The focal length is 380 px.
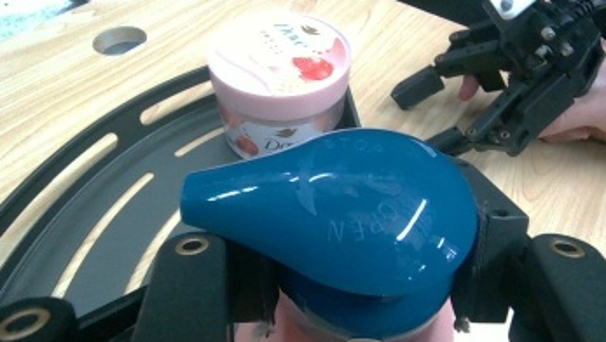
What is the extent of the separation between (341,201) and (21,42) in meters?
0.431

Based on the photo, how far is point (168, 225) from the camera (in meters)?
0.250

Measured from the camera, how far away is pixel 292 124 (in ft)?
0.795

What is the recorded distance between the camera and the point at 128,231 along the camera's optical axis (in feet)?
0.813

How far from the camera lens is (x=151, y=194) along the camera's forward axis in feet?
0.871

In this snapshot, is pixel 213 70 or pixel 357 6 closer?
pixel 213 70

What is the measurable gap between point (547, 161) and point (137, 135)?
317 millimetres

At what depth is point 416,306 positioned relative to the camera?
2.90 inches

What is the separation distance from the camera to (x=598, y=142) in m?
0.306

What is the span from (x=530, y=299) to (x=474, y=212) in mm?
19

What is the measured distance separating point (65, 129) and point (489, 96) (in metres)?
0.360

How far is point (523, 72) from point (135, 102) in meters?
0.262

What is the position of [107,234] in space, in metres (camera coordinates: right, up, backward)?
(-0.124, -0.040, -0.246)

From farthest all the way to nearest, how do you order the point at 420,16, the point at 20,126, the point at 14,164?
the point at 420,16 > the point at 20,126 > the point at 14,164

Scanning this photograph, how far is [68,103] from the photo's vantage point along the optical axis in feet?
1.060

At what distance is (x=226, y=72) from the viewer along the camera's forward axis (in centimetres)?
23.6

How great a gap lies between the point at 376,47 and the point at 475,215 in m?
0.340

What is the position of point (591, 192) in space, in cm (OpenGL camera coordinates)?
(21.7, -1.6, -27.3)

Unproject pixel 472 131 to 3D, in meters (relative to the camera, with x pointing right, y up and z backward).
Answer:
(0.114, 0.026, -0.249)

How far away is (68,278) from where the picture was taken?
0.228m

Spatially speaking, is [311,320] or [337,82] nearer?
[311,320]

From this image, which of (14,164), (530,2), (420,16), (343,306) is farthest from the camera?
(420,16)
